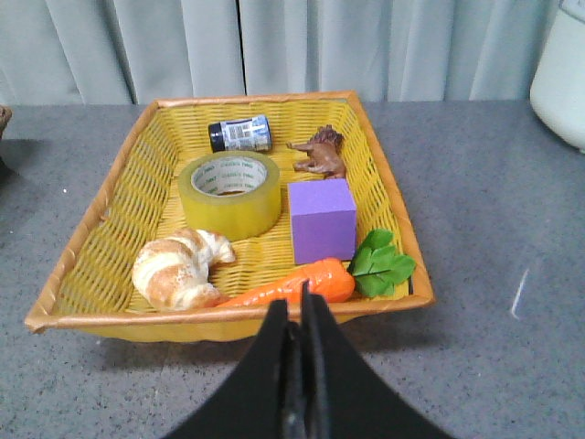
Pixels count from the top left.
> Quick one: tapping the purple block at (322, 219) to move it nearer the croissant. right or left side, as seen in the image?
right
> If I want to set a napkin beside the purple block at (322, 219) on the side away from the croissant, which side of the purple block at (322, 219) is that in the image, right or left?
right
